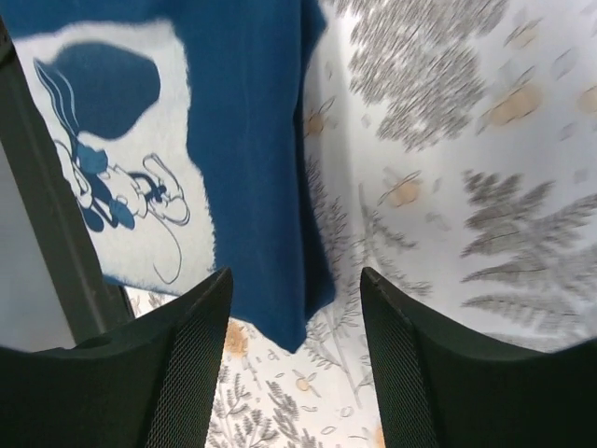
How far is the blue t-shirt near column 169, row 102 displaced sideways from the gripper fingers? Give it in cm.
left 7.2 centimeters

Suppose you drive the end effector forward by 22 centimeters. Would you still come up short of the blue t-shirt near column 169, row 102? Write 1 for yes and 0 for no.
0

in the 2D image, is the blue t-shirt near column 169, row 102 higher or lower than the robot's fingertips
higher

